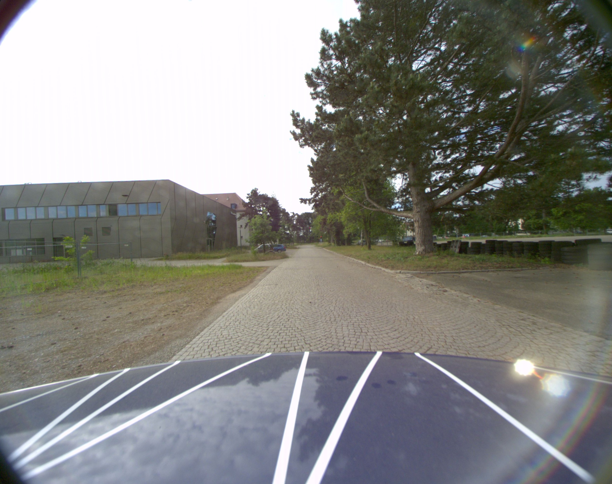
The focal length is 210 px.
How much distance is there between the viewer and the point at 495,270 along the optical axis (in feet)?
29.3

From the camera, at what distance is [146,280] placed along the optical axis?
11066 mm

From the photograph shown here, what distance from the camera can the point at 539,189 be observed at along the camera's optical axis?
5.46 m

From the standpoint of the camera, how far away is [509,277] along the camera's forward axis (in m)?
8.22

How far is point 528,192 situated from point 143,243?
34.6 meters

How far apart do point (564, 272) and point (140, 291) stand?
55.9 ft

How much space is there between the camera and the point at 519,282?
23.7ft

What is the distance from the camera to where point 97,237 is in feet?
89.9

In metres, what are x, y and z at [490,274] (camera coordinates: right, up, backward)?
(7.38, -1.23, -8.67)

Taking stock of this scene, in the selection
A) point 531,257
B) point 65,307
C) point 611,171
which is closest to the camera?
point 611,171

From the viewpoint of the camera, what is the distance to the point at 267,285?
8592mm

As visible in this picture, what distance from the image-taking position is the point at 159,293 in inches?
309

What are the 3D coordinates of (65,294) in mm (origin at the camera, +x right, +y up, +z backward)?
(-9095, -1884, -8085)

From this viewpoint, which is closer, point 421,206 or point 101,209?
point 421,206

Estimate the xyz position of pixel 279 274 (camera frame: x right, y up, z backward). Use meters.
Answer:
(-1.48, -1.59, -11.32)

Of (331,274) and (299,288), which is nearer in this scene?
(299,288)

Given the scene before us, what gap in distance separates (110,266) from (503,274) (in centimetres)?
2219

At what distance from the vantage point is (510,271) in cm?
887

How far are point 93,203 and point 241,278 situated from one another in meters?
29.5

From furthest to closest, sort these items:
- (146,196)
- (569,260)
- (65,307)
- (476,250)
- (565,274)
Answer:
(146,196) → (476,250) → (569,260) → (565,274) → (65,307)

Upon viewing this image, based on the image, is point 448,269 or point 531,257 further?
point 531,257

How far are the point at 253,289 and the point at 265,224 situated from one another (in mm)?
16826

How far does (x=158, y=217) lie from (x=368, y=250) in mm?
26330
